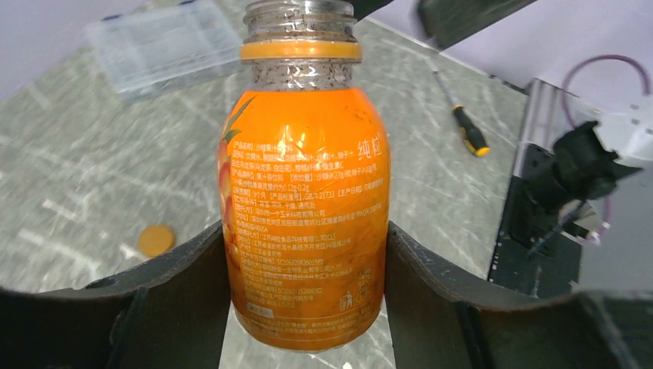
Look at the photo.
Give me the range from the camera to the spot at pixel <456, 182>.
0.520 meters
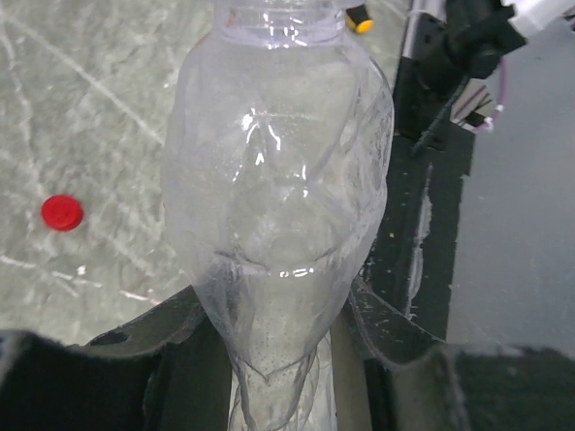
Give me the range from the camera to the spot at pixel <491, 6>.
0.410 meters
